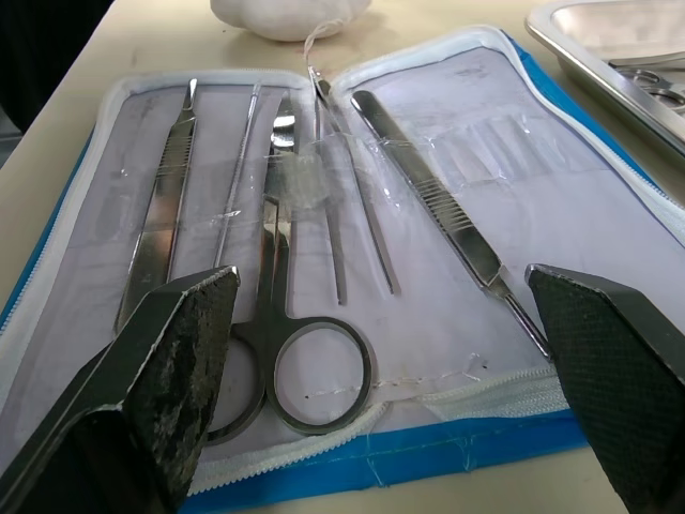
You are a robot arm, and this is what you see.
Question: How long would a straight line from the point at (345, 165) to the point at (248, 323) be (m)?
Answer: 0.059 metres

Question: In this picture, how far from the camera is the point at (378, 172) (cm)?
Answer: 12.6 centimetres

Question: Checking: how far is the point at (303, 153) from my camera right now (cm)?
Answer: 13.3 centimetres

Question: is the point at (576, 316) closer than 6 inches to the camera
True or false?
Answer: True

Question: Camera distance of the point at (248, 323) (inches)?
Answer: 3.8 inches

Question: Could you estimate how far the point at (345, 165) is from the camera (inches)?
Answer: 5.1 inches

